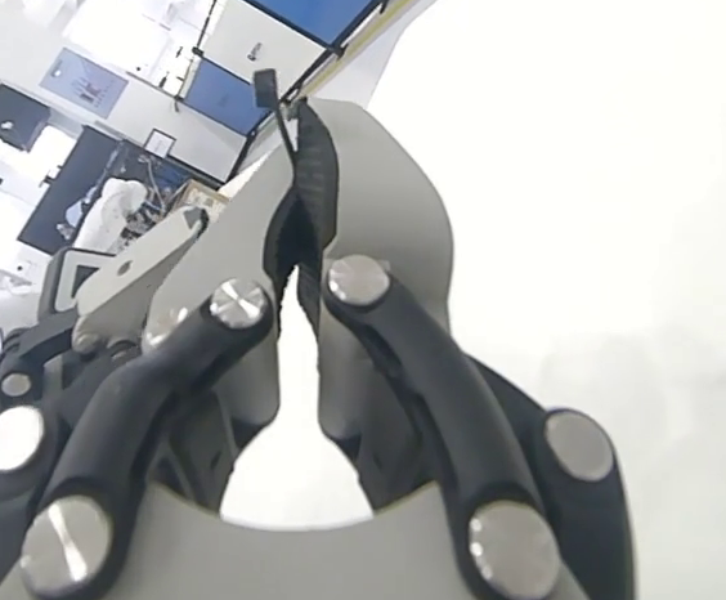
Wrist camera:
How far is point 627,300 from where the picture was taken (cm)? Digits only.
25.5
Order point 671,94 and point 609,599 by distance to the camera: which is closest?
point 609,599
Now find how far point 609,599 is from point 653,323. Report lengths in cm. Digits only.
18.1
Depth check: is point 193,65 in front of point 174,4 from the camera's point of view? (Y/N)
Y.
distance from point 671,94 to point 174,4 (cm)? Digits only.
662.2
Estimate the real-world distance between point 542,129 and point 627,300. Report lengths in cm. Digits only.
13.8
Which has the lower depth value, point 542,129 or point 653,323?
point 653,323
